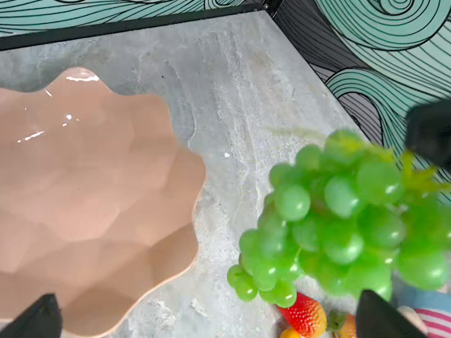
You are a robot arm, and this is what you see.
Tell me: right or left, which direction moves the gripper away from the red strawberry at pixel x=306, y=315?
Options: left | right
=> left
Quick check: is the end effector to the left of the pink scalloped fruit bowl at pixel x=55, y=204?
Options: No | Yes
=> No
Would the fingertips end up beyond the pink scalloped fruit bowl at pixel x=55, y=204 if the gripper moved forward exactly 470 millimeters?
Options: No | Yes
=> Yes
